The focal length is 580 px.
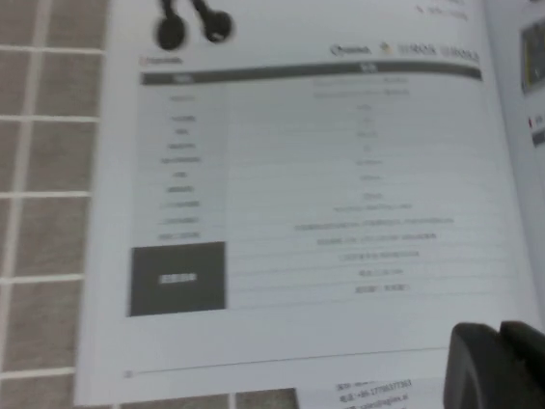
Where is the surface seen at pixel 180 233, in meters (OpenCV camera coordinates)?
(-0.045, 0.015, 0.288)

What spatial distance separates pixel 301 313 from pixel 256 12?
0.18 metres

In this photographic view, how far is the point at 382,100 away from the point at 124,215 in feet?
0.49

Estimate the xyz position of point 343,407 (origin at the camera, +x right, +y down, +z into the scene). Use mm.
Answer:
(33, 94, 268)

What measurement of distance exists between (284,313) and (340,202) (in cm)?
6.5

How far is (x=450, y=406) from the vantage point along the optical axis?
0.11 metres

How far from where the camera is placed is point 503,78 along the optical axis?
1.100 ft

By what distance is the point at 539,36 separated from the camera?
1.072 feet

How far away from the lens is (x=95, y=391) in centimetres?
25.7

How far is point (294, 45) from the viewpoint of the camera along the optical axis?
331mm

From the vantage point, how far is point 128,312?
0.888 feet

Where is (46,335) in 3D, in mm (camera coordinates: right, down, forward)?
(-102, 59, 263)

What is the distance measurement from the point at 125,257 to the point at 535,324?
20.4cm

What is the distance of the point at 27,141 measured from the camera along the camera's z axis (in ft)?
0.98

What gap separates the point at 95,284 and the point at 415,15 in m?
0.23

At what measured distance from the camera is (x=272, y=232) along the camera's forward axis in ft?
0.95

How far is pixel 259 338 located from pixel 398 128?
13.4 cm

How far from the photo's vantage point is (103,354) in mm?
262
